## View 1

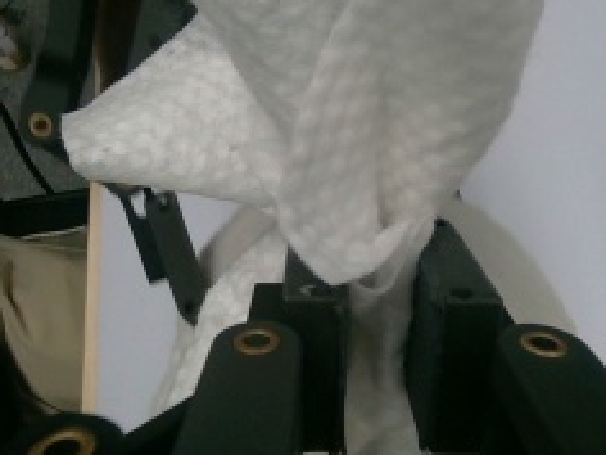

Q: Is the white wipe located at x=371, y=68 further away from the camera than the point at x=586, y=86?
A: No.
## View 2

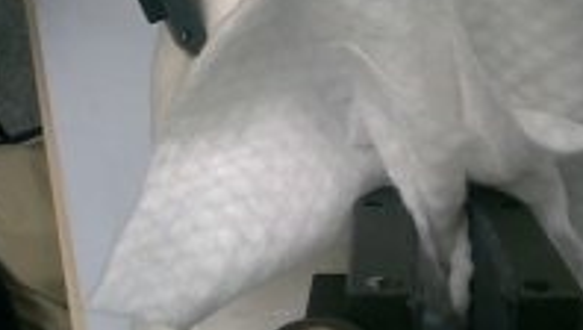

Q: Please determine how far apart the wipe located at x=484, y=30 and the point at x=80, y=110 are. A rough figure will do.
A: My estimate is 28 centimeters.
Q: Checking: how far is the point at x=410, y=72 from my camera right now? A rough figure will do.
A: I'd say 10 centimeters.
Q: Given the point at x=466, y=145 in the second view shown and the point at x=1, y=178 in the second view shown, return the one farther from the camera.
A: It's the point at x=1, y=178 in the second view shown.
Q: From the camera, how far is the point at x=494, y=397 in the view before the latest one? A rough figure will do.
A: Estimated at 7 centimeters.
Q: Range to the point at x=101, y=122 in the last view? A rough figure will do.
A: Around 33 centimeters.
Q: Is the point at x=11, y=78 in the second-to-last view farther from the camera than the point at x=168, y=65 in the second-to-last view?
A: Yes.
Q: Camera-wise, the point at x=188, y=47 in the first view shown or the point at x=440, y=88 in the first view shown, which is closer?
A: The point at x=440, y=88 in the first view shown is closest.
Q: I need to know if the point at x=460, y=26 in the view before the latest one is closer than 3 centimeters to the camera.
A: No.
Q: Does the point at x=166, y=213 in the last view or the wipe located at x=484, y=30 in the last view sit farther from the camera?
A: The point at x=166, y=213 in the last view, I'd say.
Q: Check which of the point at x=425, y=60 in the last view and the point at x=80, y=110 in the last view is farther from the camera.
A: The point at x=80, y=110 in the last view, by depth.
